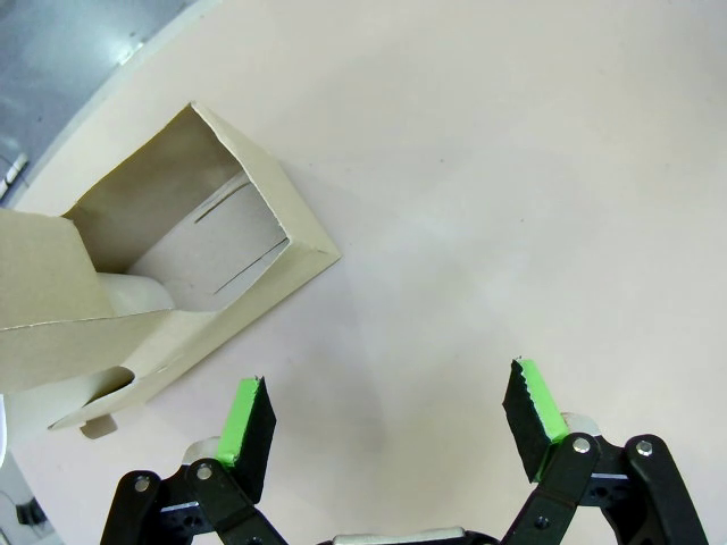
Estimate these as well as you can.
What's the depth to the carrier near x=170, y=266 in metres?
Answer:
Approximately 0.258 meters.
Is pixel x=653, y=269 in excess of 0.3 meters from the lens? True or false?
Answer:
False.
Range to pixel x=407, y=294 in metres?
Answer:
Approximately 0.236 meters.
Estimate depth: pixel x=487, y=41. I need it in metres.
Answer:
Approximately 0.236 meters.
